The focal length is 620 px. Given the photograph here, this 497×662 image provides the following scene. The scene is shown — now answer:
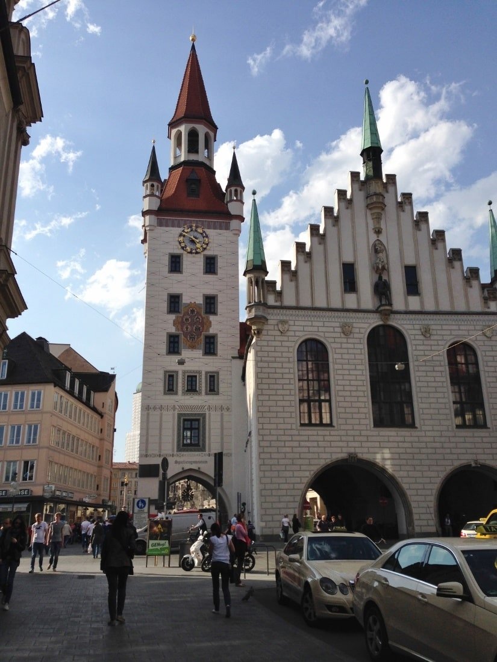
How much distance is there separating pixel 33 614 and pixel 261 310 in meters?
22.5

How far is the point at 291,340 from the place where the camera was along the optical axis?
32344 mm

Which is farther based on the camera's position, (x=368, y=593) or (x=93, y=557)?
(x=93, y=557)

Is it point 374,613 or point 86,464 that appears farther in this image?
point 86,464

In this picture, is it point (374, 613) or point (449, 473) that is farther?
point (449, 473)

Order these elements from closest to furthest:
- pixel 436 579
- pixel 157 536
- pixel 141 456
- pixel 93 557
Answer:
1. pixel 436 579
2. pixel 157 536
3. pixel 93 557
4. pixel 141 456

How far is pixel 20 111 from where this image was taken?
62.5 ft

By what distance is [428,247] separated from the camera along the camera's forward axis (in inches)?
1378

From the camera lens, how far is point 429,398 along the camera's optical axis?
1276 inches

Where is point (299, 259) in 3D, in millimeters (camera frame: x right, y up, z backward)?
(2753, 3917, -33656)

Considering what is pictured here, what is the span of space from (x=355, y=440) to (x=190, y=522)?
30.6ft

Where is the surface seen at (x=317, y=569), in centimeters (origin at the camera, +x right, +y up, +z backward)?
(117, -405, -1052)

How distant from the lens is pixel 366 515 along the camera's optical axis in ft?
117

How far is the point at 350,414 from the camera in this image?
31.6m

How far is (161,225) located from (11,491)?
2036cm

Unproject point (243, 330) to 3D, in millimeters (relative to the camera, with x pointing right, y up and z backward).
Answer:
(-421, 70, -48031)

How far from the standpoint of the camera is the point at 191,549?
19562 millimetres

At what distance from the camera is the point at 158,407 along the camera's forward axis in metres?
39.9

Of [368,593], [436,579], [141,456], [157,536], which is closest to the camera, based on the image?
[436,579]

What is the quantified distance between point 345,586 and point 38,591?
771cm

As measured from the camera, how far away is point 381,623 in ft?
24.8

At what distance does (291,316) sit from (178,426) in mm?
12068

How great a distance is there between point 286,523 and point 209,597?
50.0 feet
